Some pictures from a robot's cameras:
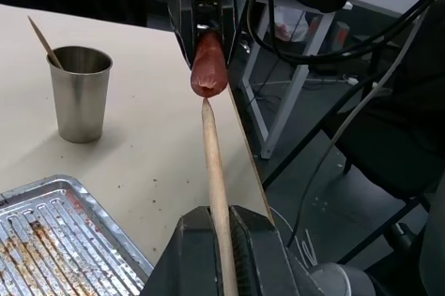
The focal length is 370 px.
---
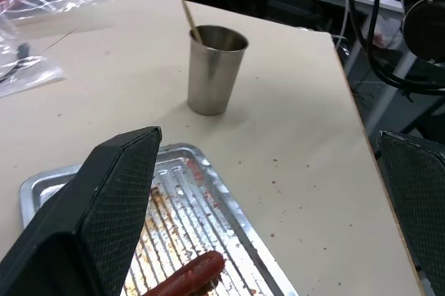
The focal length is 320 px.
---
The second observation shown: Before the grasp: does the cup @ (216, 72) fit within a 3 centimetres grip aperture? no
